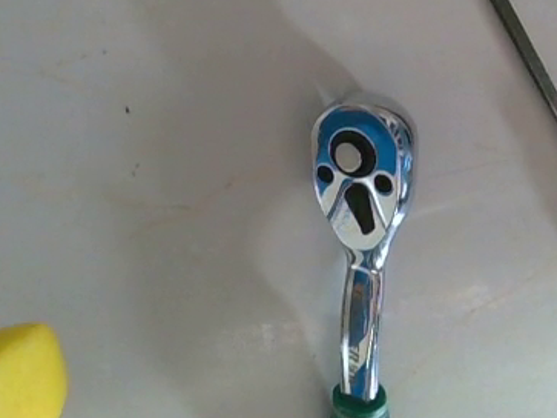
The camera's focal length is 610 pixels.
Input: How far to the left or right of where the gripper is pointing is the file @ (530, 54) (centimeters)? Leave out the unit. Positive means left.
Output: -4.8
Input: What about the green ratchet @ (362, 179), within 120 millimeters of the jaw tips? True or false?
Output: true
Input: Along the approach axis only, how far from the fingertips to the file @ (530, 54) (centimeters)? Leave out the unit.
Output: 9.7
